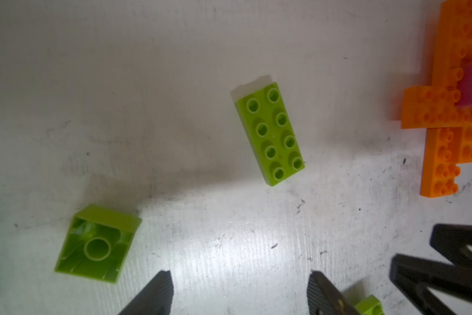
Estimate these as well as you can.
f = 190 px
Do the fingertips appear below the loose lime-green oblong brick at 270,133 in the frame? Yes
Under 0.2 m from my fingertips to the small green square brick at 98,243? Yes
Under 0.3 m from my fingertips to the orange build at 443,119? Yes
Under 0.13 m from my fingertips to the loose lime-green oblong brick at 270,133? Yes
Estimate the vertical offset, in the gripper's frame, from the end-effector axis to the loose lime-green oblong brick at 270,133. 0.049 m up
